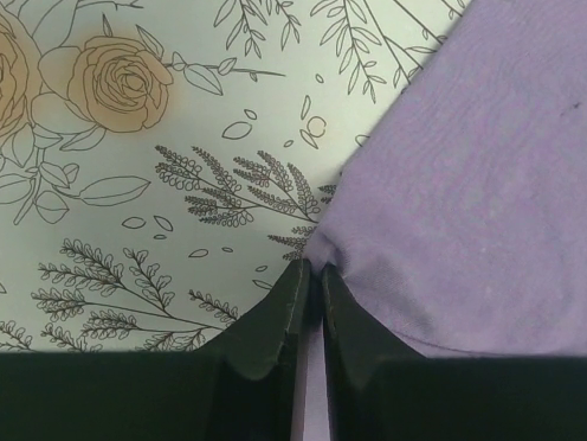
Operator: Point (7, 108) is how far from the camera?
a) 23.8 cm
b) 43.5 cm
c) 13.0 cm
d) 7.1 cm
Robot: c
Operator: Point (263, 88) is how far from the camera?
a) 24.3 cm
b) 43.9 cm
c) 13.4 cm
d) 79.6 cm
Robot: c
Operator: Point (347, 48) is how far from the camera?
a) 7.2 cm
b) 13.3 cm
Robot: b
